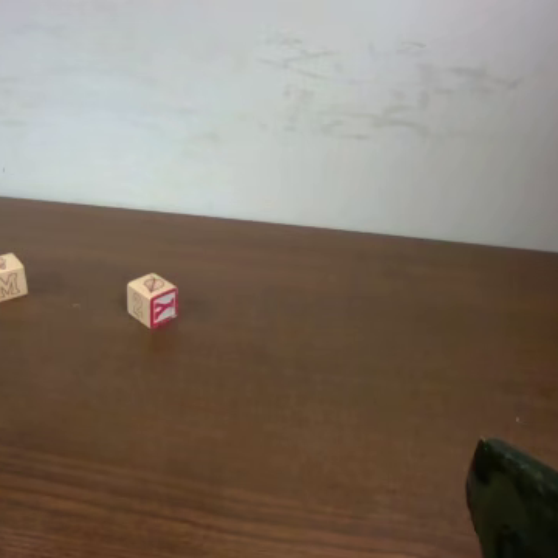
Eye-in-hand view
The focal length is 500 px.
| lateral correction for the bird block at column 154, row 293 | left |
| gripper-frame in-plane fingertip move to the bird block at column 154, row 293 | left by 0.058 m; down by 0.110 m |
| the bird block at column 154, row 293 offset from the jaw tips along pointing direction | 0.294 m |
